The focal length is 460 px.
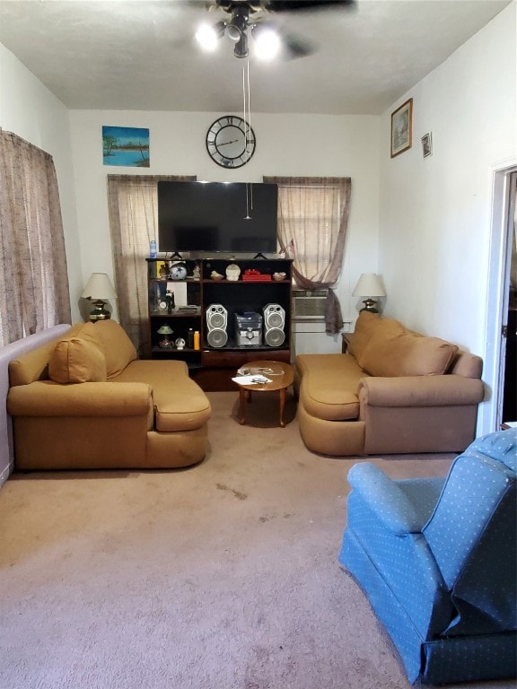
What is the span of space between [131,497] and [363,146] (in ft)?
14.1

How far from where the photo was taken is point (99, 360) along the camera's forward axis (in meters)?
3.09

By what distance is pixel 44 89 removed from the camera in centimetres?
402

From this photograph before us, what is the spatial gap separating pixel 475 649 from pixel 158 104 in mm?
4859

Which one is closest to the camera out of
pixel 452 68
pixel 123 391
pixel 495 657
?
pixel 495 657

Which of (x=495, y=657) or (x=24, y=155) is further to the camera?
(x=24, y=155)

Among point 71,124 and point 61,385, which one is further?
point 71,124

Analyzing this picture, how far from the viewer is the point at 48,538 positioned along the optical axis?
7.47ft

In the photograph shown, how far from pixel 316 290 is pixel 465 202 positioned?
2071mm

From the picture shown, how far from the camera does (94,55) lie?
340cm

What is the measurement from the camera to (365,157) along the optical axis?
5.05 metres

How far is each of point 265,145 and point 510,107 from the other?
270 cm

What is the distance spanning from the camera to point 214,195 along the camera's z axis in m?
4.67

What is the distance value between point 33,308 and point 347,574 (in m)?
2.90

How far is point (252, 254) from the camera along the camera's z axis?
5.02 metres

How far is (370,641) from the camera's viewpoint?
1.67 m

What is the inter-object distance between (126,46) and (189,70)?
594 mm

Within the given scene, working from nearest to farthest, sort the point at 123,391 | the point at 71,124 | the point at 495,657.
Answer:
1. the point at 495,657
2. the point at 123,391
3. the point at 71,124

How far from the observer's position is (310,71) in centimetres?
371

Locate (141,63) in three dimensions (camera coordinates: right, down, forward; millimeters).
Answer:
(-903, -2169, 3531)

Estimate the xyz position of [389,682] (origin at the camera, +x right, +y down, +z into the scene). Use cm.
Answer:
(43, 112, 151)

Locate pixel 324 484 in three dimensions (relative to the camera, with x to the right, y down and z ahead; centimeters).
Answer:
(40, 86, 281)

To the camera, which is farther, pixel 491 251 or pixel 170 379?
pixel 170 379
